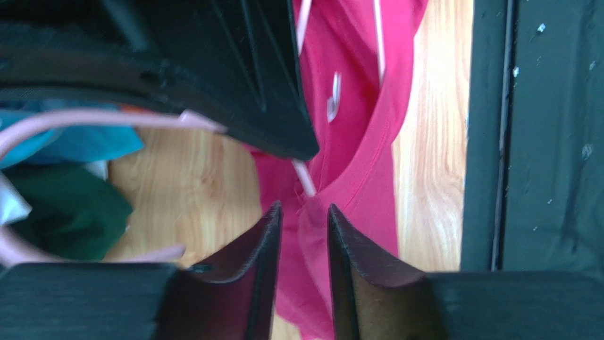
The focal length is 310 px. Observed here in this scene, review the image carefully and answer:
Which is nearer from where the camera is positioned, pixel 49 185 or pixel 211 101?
pixel 211 101

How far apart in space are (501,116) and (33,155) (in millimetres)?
471

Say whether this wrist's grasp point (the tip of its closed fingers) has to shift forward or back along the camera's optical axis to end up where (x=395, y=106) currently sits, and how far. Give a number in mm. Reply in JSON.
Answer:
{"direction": "forward", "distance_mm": 150}

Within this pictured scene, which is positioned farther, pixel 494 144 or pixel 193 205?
pixel 193 205

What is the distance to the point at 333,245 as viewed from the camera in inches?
4.49

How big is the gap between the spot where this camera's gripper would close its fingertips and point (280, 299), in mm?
190

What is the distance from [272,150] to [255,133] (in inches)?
0.65

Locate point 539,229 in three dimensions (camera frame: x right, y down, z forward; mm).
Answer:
(227, 55, 295)

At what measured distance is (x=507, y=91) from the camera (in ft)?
0.981

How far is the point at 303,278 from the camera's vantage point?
0.969 feet

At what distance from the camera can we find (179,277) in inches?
1.46

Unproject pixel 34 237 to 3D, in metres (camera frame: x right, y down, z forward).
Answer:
(-0.265, 0.063, 0.295)

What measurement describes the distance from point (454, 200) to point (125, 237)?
38.1cm

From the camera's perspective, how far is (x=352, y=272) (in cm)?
7.6

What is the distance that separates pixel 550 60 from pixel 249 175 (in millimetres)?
318

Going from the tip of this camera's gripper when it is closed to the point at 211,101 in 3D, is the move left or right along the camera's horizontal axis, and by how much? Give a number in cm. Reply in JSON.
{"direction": "left", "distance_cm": 3.0}

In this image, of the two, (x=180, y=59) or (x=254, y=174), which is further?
(x=254, y=174)

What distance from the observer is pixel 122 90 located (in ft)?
0.310

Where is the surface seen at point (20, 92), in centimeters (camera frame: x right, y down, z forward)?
(-8.0, -2.3, 8.5)

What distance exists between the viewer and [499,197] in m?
0.304

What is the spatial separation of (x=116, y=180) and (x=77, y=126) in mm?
82

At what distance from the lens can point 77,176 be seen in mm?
315

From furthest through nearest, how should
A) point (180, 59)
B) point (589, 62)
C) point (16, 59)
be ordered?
point (589, 62) → point (180, 59) → point (16, 59)

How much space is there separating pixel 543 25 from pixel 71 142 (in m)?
0.482

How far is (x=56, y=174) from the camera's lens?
305mm

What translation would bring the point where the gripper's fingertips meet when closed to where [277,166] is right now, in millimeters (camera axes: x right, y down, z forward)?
(-29, -25, 172)

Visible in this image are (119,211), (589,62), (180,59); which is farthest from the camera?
(119,211)
